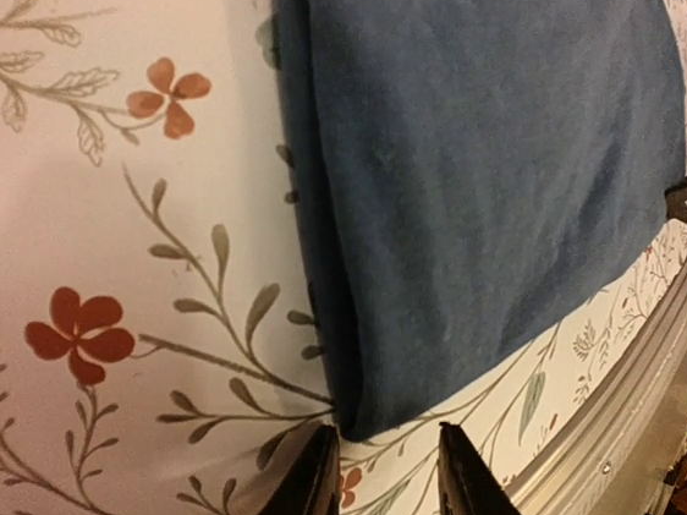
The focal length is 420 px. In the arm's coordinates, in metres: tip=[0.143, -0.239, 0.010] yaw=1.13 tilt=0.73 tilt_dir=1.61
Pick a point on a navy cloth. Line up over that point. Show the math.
Navy cloth: at (484, 92)
Going straight down, the gripper lands at: (371, 429)
Error right in the picture ~ 0.043 m
Error up in the picture ~ 0.088 m
Picture right, in the arm's axes = (cos(yaw), sin(yaw)) = (cos(1.13), sin(1.13)) = (0.427, 0.904)
Picture up, in the arm's axes = (-sin(yaw), cos(yaw)) = (-0.904, 0.427)
Move = error right * picture right + error up * picture up = 0.043 * (0.427, 0.904) + 0.088 * (-0.904, 0.427) = (-0.061, 0.076) m
Goal = tip + move = (0.143, -0.239) + (-0.061, 0.076) = (0.082, -0.163) m
Distance to move = sqrt((-0.061)**2 + 0.076**2) = 0.097 m
Already lined up (within 0.02 m)? 0.097 >= 0.02, so no
